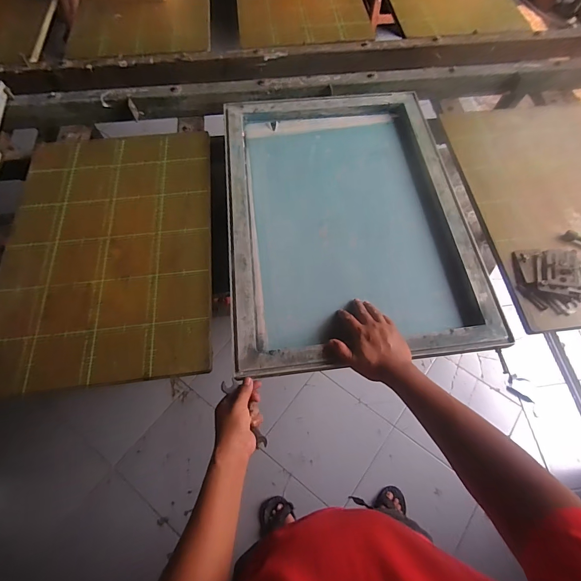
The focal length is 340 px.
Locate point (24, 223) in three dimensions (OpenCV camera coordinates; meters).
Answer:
(-0.534, -0.132, 0.735)

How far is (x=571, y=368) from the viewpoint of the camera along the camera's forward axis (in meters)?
1.452

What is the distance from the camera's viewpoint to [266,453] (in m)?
1.317

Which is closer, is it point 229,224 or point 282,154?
point 229,224

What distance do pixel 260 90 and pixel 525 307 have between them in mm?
775

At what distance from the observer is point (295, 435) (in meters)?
1.387

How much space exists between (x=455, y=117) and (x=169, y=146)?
2.361 ft

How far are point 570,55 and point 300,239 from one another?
0.964 metres

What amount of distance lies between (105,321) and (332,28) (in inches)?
39.94

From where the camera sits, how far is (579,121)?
0.848m

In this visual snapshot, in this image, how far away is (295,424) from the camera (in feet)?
4.634

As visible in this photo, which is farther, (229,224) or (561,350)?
(561,350)

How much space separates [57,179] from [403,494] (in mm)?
1440

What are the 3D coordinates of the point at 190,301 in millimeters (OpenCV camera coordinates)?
(-180, 23, 641)

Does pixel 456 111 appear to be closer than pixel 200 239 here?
No

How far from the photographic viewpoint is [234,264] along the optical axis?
25.59 inches

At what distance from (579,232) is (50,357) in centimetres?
104.2

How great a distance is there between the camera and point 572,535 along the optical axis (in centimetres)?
24.2

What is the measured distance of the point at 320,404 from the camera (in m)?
1.452

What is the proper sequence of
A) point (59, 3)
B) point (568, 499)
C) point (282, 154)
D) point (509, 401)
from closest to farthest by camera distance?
point (568, 499) → point (282, 154) → point (59, 3) → point (509, 401)

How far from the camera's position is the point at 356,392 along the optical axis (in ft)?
4.764

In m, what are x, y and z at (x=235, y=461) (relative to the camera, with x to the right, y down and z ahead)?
(-0.076, 0.242, 0.476)

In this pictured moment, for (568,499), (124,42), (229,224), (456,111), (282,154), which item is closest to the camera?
(568,499)
